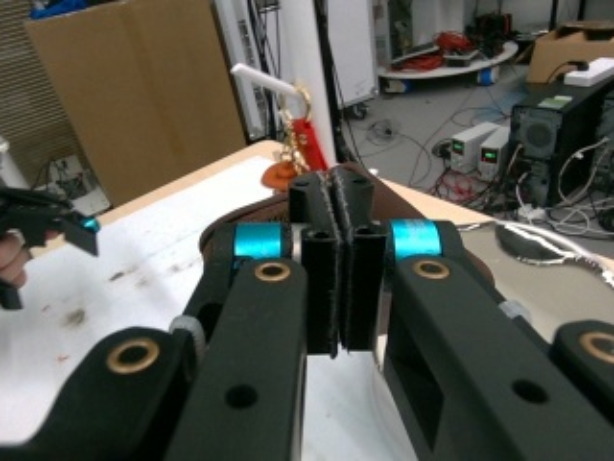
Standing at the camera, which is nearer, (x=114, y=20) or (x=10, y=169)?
(x=114, y=20)

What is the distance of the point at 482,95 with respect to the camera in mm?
2502

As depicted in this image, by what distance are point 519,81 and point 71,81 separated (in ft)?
8.053

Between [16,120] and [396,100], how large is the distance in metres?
2.152

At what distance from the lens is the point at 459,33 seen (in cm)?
276.6

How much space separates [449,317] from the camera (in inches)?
2.47

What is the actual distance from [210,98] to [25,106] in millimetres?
939

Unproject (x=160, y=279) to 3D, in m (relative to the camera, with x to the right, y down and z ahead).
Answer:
(-0.161, 0.053, 0.449)

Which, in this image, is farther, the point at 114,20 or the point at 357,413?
the point at 114,20

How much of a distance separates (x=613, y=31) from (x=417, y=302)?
8.494ft

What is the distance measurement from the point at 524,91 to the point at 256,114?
1547mm

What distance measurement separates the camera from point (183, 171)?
2.078 metres

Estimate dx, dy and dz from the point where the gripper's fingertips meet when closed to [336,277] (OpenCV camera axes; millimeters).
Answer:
(2, 2, -20)

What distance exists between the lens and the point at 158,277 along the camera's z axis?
1.482 feet

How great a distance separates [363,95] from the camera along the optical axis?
258.2 cm

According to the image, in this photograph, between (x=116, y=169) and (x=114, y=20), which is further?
(x=116, y=169)

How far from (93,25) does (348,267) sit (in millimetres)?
1936

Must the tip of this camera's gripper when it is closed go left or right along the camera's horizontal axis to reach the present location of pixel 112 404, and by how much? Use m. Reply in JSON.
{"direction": "left", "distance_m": 0.028}

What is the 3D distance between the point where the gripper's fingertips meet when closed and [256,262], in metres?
0.036

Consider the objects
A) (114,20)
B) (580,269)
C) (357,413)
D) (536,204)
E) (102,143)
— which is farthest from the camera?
(102,143)

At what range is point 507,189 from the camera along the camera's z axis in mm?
1529

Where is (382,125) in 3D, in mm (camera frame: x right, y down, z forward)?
(431, -597, 2394)

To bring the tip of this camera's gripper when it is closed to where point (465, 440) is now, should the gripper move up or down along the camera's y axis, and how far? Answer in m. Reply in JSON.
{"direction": "down", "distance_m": 0.019}

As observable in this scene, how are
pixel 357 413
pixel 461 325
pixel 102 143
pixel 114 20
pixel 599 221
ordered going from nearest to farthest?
pixel 461 325 < pixel 357 413 < pixel 599 221 < pixel 114 20 < pixel 102 143

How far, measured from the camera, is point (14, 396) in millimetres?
347

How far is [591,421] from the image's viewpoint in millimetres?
46

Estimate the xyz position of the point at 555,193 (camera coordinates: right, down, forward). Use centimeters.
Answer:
(82.8, -12.5, 141.2)
